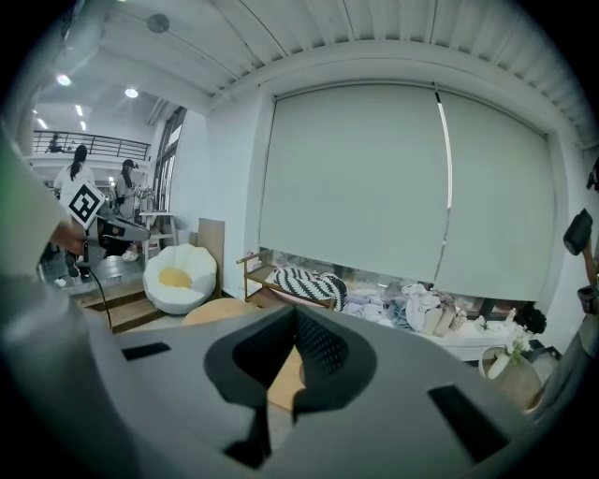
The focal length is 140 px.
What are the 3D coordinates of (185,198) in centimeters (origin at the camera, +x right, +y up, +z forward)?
(-187.0, 64.0, 197.1)

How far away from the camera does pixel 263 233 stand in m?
1.539

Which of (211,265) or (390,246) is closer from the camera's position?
(390,246)

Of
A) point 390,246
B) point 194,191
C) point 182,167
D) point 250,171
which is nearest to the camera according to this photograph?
point 390,246

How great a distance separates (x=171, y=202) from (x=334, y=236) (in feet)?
10.517

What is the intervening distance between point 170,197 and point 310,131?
304.5cm

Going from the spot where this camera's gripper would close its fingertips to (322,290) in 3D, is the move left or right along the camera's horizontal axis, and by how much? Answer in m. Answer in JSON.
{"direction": "right", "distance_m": 0.150}

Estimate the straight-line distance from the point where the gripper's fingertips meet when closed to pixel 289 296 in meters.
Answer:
1.207

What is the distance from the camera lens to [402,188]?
92.3cm

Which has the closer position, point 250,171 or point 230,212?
point 250,171

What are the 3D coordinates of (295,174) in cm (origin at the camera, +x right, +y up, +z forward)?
(-2.4, 60.8, 131.2)

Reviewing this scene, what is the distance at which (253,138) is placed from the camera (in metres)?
1.260

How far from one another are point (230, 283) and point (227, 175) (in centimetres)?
127.5

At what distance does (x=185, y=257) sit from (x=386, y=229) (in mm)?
2206

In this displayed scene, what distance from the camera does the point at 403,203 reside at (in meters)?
0.933

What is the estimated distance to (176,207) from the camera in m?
2.191

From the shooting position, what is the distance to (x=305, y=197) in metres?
1.286

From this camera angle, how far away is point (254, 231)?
149.7cm

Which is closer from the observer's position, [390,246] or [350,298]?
[390,246]

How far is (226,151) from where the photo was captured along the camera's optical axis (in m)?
1.451

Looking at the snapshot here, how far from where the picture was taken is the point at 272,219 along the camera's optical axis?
1.468m

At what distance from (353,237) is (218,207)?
4.978 feet

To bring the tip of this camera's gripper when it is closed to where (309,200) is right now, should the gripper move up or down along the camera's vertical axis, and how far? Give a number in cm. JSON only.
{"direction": "up", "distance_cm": 38.6}

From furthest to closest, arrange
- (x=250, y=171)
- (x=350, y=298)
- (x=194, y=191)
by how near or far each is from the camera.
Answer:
(x=194, y=191)
(x=250, y=171)
(x=350, y=298)

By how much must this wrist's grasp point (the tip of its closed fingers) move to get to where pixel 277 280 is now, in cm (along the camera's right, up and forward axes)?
(-12.5, -22.9, 79.4)

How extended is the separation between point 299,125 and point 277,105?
502 millimetres

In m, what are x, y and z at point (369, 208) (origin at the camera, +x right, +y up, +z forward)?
(0.572, 0.232, 1.055)
